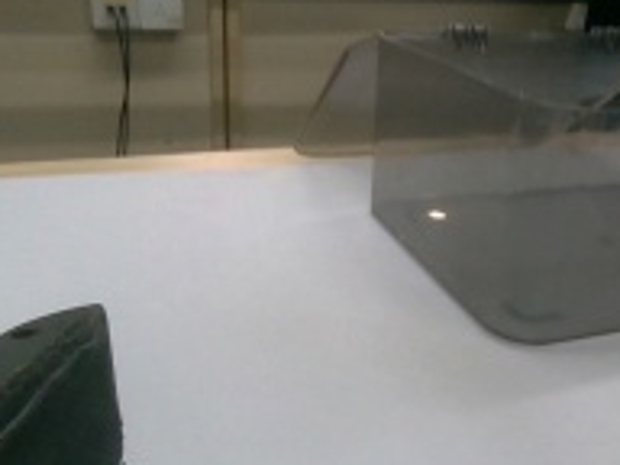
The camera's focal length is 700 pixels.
The 3D distance between the spot at pixel x=301, y=418 and the spot at pixel x=230, y=298 comes to 9 centimeters.
Straight-line distance, the spot at pixel x=282, y=79 to the spot at pixel x=243, y=159: 113 centimeters.
Relative to the camera, the spot at pixel x=605, y=175 sits at a depth of 25 centimeters.
The spot at pixel x=243, y=159 is at a depth of 53 centimeters.
The distance from the camera to the spot at pixel x=282, y=79 exceeds that to the spot at pixel x=605, y=298 by 134 centimeters.
Straight-line distance, the spot at pixel x=605, y=298 to the spot at pixel x=340, y=318: 11 centimeters.
